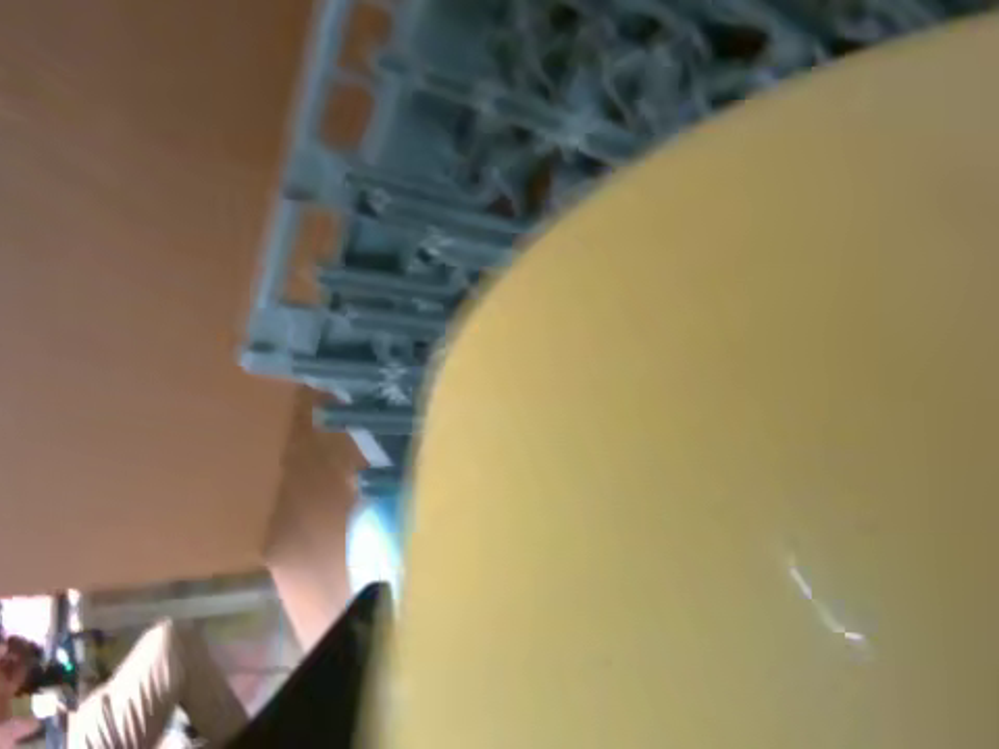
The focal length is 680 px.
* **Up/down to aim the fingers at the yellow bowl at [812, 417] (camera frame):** Up
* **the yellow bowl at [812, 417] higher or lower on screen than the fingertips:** Higher
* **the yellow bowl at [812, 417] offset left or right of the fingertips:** Right: 0.03 meters
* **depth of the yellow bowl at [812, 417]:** 0.07 meters
